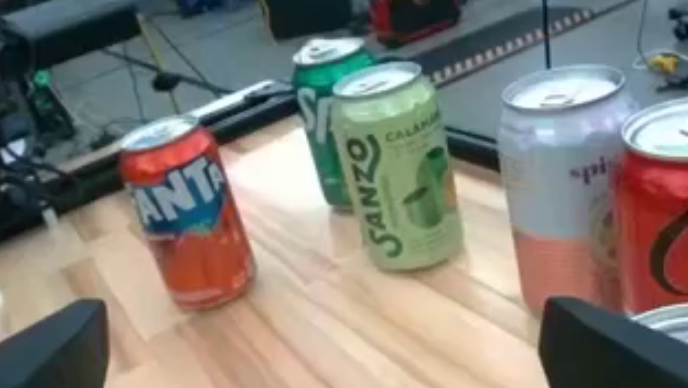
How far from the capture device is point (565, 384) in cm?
10.4

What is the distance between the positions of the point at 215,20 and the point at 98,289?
16.374ft

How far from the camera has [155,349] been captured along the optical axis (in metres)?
0.45

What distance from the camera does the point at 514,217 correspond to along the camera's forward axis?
376mm

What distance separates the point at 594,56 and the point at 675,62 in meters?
0.38

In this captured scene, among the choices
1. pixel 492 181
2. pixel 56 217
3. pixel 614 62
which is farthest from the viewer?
pixel 614 62

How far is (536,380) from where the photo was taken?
1.157 feet

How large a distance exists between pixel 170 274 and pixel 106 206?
0.907ft

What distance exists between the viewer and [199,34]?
5.08 meters

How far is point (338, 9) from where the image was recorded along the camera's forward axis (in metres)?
4.54

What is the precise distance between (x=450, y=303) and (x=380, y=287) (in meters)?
0.05

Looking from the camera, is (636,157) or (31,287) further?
(31,287)

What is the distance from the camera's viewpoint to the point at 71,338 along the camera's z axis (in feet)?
0.29

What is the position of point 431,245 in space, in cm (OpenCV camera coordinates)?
(5.2, 3.3, 45.3)

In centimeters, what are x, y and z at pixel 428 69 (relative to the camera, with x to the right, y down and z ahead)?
(40.6, -61.5, 362.1)

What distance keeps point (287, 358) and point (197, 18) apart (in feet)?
17.47

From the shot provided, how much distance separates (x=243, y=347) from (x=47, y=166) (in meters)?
0.46

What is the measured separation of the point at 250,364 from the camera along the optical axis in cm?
41.4

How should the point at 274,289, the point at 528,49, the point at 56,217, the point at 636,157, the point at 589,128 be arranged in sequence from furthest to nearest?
1. the point at 528,49
2. the point at 56,217
3. the point at 274,289
4. the point at 589,128
5. the point at 636,157

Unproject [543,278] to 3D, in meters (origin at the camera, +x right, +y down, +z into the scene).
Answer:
(0.099, 0.043, 0.374)

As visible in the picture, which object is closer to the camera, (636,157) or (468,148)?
(636,157)

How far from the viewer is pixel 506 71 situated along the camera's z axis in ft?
10.79

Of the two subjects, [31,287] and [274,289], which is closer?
[274,289]
